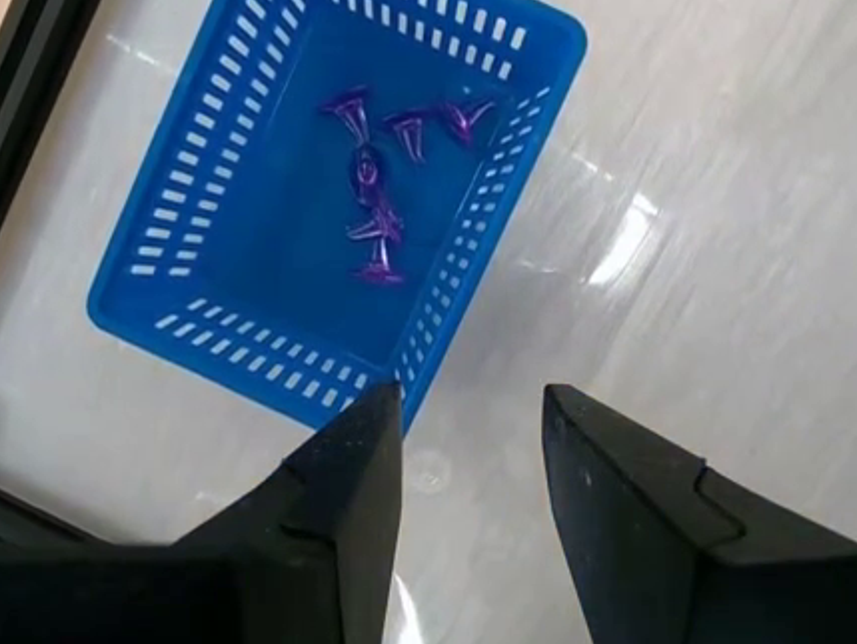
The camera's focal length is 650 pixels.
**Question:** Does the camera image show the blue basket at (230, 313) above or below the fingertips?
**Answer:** In the camera image, the blue basket at (230, 313) is above the fingertips.

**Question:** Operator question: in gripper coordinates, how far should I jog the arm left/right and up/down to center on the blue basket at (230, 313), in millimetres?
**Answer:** It's 83 millimetres to the left and 37 millimetres down.

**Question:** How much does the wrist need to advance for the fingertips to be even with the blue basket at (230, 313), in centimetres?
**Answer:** Still 14.1 centimetres.

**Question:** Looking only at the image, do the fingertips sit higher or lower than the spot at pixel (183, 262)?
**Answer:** In the image, the fingertips appear lower than the spot at pixel (183, 262).

